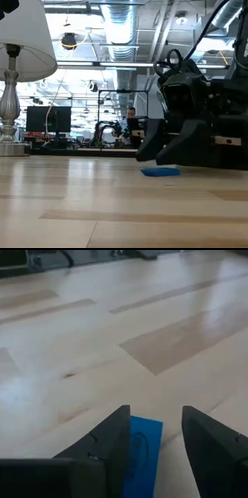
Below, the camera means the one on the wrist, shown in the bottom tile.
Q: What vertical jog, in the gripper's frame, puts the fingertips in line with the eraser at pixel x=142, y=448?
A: 1.1 cm down
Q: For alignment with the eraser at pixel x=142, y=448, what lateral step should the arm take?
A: 0.8 cm left
